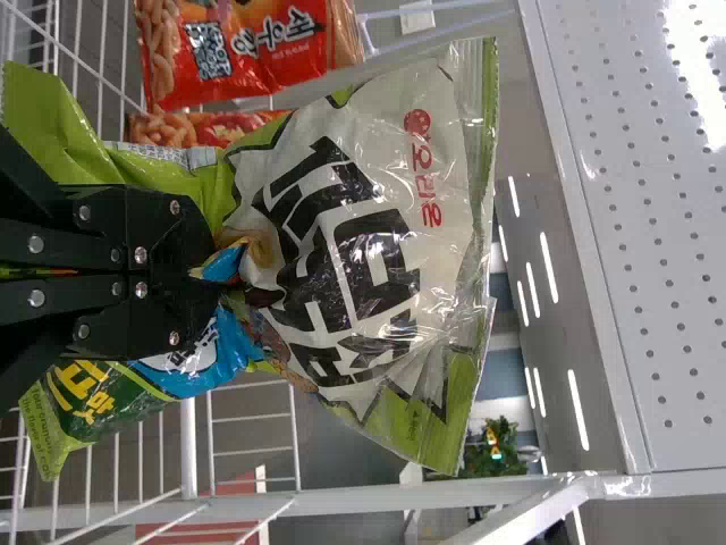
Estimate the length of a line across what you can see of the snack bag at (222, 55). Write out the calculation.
Physical size ≈ 20.1 cm
Opposite edges: (141, 55), (361, 55)
Size in the image = 361 − 141 = 220 px
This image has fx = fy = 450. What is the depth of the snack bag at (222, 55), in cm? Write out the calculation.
Depth = focal length × physical size ÷ size in the image = 450 × 20.1 ÷ 220 = 41.1 cm
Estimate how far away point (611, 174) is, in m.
0.35
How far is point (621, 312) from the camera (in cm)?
32.8
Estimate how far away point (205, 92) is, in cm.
41.2
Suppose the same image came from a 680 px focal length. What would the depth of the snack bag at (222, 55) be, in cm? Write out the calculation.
Depth = focal length × physical size ÷ size in the image = 680 × 20.1 ÷ 220 = 62.1 cm
